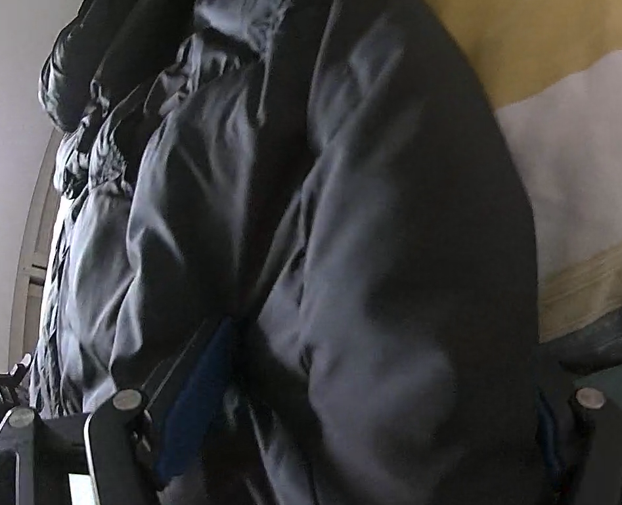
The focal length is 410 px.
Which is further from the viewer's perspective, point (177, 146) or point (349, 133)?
point (177, 146)

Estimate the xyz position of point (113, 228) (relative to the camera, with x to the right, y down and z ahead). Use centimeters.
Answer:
(-10.3, -1.0, 19.2)

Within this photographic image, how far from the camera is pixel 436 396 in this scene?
71 mm

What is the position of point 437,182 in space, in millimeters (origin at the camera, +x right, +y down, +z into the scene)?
(28, -15, 85)

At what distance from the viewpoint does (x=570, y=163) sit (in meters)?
0.096

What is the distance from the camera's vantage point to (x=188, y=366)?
0.093m

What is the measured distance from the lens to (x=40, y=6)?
155.4 centimetres

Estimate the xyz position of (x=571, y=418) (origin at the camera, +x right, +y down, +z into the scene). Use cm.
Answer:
(5.2, 3.6, 6.6)

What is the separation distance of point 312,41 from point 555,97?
8.1cm

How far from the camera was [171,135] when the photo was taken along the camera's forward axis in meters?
0.144

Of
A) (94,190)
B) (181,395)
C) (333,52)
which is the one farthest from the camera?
(94,190)

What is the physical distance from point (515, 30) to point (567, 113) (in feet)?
0.135

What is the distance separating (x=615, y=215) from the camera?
0.085 meters

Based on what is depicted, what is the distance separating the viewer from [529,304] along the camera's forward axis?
0.078m

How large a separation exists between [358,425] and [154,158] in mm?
120

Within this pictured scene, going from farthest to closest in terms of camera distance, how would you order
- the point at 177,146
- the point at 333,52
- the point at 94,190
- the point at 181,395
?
the point at 94,190, the point at 177,146, the point at 333,52, the point at 181,395

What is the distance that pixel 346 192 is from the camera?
93 millimetres

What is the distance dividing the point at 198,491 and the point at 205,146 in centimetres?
11.6

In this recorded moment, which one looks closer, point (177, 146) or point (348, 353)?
point (348, 353)

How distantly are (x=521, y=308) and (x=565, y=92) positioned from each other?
0.236 feet

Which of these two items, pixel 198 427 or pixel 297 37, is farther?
pixel 297 37

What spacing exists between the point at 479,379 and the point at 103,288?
178 millimetres

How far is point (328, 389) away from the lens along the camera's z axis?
3.49 inches
